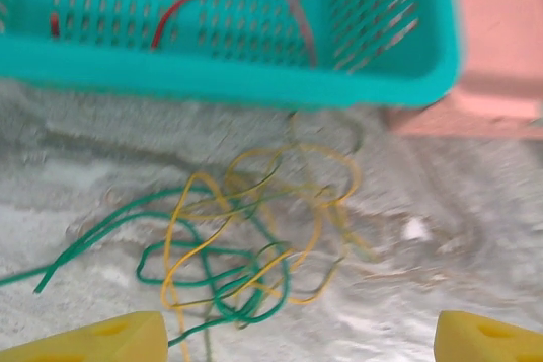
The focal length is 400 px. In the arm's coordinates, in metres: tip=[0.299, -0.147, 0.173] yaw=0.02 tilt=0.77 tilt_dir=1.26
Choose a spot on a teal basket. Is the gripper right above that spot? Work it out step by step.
Teal basket: pixel (378, 0)
Where the gripper would land: (221, 310)
Gap right in the image ≈ 0.078 m
Gap up in the image ≈ 0.181 m
Image right, in the arm's axes = (cos(yaw), sin(yaw)) = (cos(0.02), sin(0.02)) = (1.000, 0.020)
Image up, in the arm's axes = (-sin(yaw), cos(yaw)) = (-0.020, 1.000)
Move = gap right × image right + gap up × image up = 0.078 × (1.000, 0.020) + 0.181 × (-0.020, 1.000) = (0.074, 0.183) m
New position = tip + move = (0.299, -0.147) + (0.074, 0.183) = (0.373, 0.036) m
Distance to move = √(0.074² + 0.183²) = 0.197 m
Lined up (within 0.02 m)? 0.197 ≥ 0.02, so no
